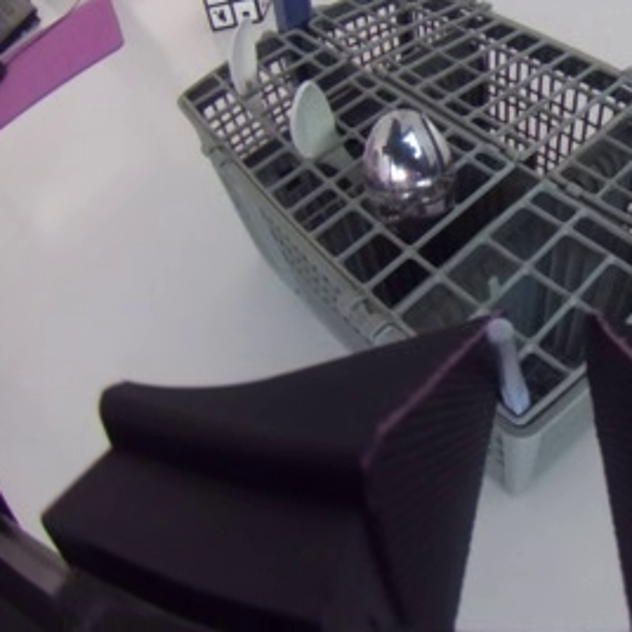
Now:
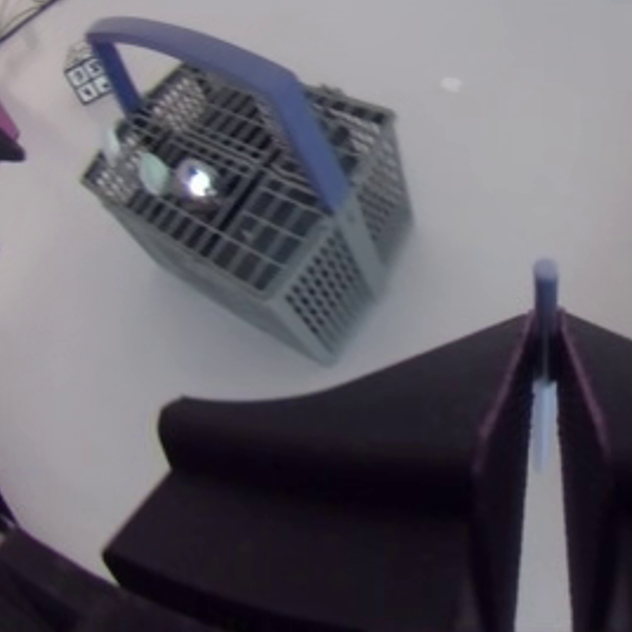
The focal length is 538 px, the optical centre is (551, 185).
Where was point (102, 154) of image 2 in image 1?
[226, 71]
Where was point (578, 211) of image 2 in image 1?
out of view
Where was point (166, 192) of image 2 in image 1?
[325, 159]
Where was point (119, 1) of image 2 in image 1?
out of view
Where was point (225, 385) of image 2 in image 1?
hidden
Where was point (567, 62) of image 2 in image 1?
out of view
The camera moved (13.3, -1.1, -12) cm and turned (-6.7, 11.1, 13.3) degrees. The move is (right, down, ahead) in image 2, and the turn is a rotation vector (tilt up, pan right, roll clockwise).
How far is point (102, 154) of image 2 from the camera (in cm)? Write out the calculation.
In image 1: (226, 71)
Lens distortion: too large to triangulate
Depth by eye ≈ 29.8 cm
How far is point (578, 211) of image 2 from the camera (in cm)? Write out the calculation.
In image 1: out of view, so can't triangulate
Depth by eye ≈ 44.0 cm
